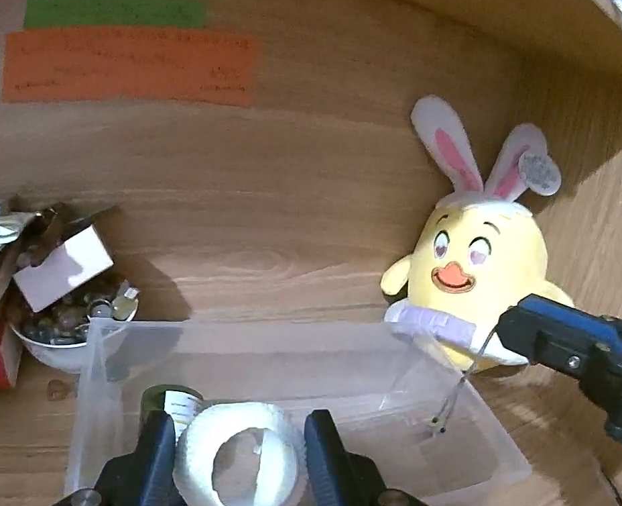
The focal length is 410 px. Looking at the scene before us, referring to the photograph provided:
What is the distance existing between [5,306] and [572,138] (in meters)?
0.555

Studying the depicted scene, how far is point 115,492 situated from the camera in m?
0.066

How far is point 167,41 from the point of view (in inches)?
11.29

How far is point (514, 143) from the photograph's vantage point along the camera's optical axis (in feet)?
1.337

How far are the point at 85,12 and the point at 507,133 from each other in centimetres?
46.4

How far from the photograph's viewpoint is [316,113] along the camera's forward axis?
36.8cm

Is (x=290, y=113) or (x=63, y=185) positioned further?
(x=290, y=113)

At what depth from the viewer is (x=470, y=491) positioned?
0.182m

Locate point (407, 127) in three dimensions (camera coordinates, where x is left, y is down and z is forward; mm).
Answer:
(-104, -132, 411)

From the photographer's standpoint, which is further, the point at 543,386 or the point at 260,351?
the point at 543,386

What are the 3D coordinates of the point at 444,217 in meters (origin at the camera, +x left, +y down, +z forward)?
(-0.136, -0.038, 0.402)

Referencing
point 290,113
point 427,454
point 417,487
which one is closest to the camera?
point 417,487

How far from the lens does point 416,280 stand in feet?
1.374

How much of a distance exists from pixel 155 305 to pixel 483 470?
320 millimetres

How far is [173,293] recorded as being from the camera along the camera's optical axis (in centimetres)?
38.0

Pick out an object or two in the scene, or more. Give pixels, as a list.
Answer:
- clear bin (475, 476)

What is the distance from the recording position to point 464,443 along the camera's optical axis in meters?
0.258

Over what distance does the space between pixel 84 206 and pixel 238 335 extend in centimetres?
17.7
